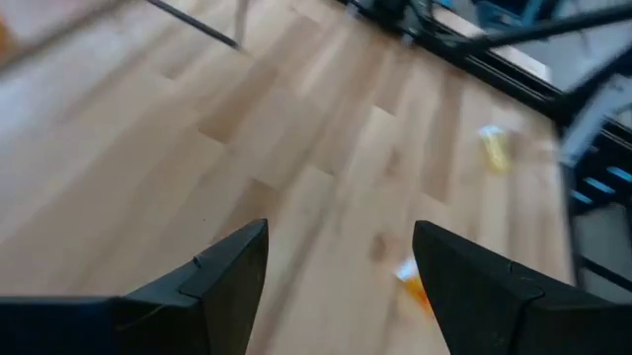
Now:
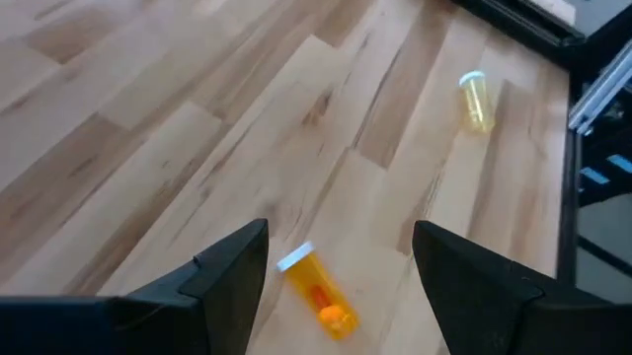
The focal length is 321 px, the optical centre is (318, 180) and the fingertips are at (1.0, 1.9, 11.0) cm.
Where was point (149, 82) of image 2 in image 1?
[280, 152]
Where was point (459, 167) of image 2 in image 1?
[492, 198]
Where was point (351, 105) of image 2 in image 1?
[412, 157]
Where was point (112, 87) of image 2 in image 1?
[258, 158]
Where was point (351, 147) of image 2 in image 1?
[418, 189]
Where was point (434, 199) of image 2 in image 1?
[480, 224]
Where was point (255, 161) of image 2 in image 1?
[361, 204]
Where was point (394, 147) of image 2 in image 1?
[446, 186]
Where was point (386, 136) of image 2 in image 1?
[439, 179]
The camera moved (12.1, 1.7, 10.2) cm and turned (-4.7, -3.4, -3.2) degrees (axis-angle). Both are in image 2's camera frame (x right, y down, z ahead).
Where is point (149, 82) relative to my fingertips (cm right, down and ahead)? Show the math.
Match in image 1: (280, 152)
Lens distortion: small
Corrected for the turn = (280, 152) rotated by (4.7, 3.4, 3.2) degrees = (301, 124)
Disparity in x = 301 - 149 = 152 px
Pixels from centre = 301 - 318 = -17 px
Depth = (focal length * move right - pixels from centre * move ahead) / disparity = (321 * 12.1 - (-17) * 10.2) / 152 = (3884.1 - (-173.4)) / 152 = 4057.5 / 152 = 26.7 cm
Right of the camera = (x - centre x) * depth / focal length = (149 - 318) * 26.7 / 321 = -14.1 cm
Down from the camera = (y - centre y) * depth / focal length = (82 - 180) * 26.7 / 321 = -8.2 cm
Offset = (right, down, depth) - fingertips = (-14.1, -8.2, 26.7) - (1.0, 1.9, 11.0) = (-15.1, -10.1, 15.7) cm
Between the fingers? no
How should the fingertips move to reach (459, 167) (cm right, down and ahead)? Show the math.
Match in image 1: (492, 198)
Lens distortion: small
Corrected for the turn = (492, 198) rotated by (4.7, 3.4, 3.2) degrees = (516, 182)
Disparity in x = 516 - 459 = 57 px
Pixels from centre = 516 - 318 = 198 px
Depth = (focal length * move right - pixels from centre * move ahead) / disparity = (321 * 12.1 - 198 * 10.2) / 57 = (3884.1 - 2019.6) / 57 = 1864.5 / 57 = 32.7 cm
Right of the camera ≈ 14.5 cm
Down from the camera ≈ -1.4 cm
Offset = (right, down, depth) - fingertips = (14.5, -1.4, 32.7) - (1.0, 1.9, 11.0) = (13.5, -3.3, 21.7) cm
Between the fingers? no
